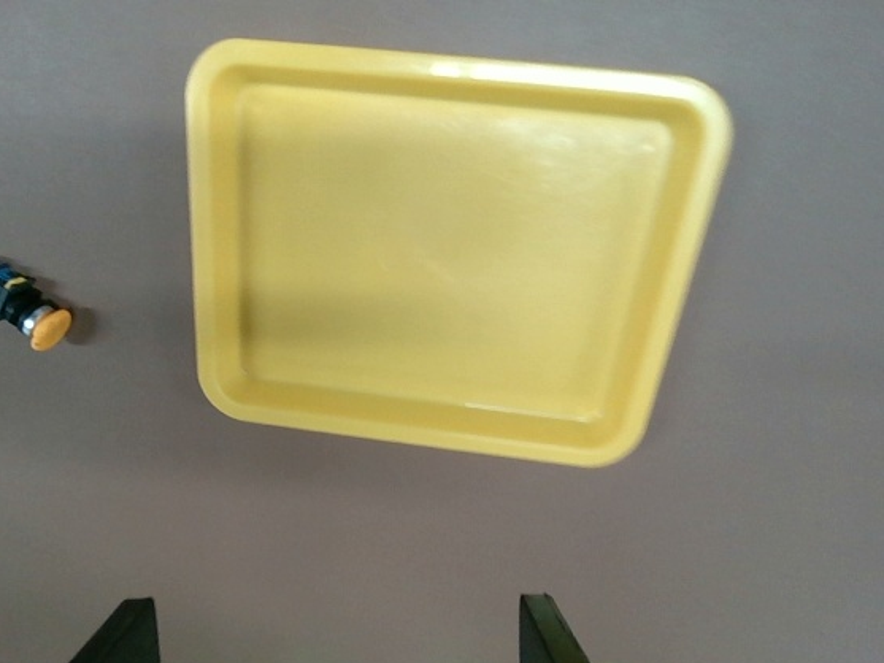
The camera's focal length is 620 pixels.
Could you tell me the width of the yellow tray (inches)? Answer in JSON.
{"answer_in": 13.1}
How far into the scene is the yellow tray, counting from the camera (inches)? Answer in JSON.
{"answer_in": 17.0}
